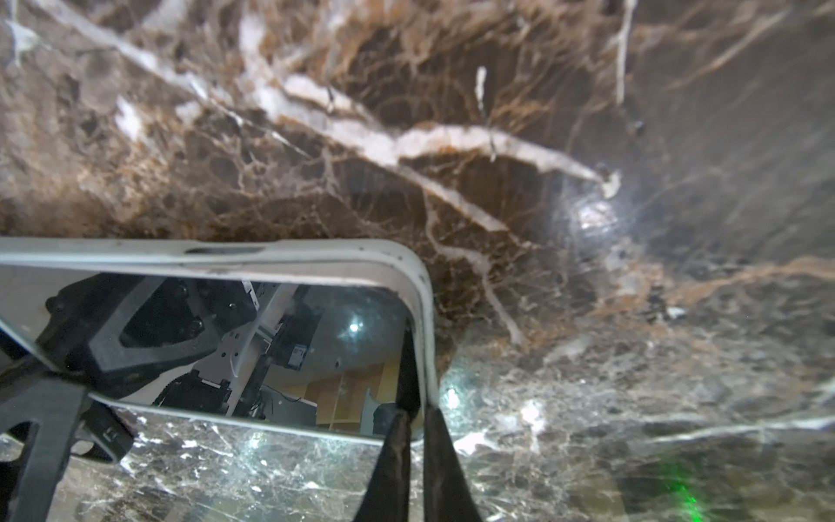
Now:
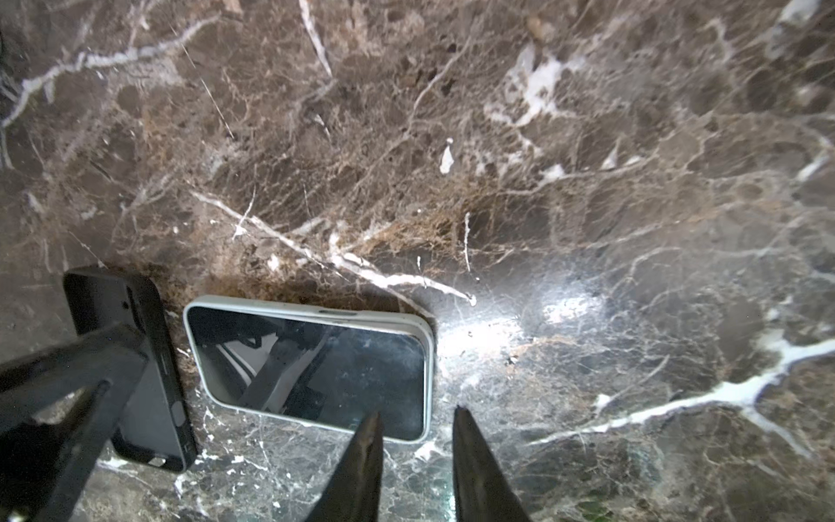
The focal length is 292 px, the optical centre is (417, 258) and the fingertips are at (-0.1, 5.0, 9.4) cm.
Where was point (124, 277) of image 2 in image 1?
out of view
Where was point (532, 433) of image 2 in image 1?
[666, 427]
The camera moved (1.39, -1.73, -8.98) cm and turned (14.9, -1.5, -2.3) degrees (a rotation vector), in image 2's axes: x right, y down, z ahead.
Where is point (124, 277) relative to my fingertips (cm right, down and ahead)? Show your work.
Match in image 1: out of view, so can't triangulate
Depth by eye ≈ 18.2 cm
Right of the camera ≈ -18.4 cm
Down from the camera ≈ 1.1 cm
From the fingertips = (right, down, depth) − fingertips = (-18.4, 1.1, 18.2) − (-0.1, 5.0, 9.4) = (-18.3, -3.9, 8.8) cm
Would the fingertips close on that exact spot? no
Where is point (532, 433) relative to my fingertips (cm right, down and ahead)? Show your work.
Match in image 1: (666, 427)
Lens distortion: small
Without the rotation = (666, 427) rotated by (-14.9, 1.5, 2.3) degrees = (730, 571)
Parallax in x = 730 − 532 = 198 px
Pixels from centre = 730 − 417 = 313 px
Depth = (focal length × move right − pixels from centre × move ahead) / parallax = (292 × 1.39 − 313 × (-8.98)) / 198 = (405.88 − (-2810.74)) / 198 = 3216.62 / 198 = 16.2 cm
Right of the camera ≈ 6.4 cm
Down from the camera ≈ 9.1 cm
From the fingertips = (right, down, depth) − fingertips = (6.4, 9.1, 16.2) − (-0.1, 5.0, 9.4) = (6.5, 4.1, 6.8) cm
Would the fingertips close on that exact spot? no
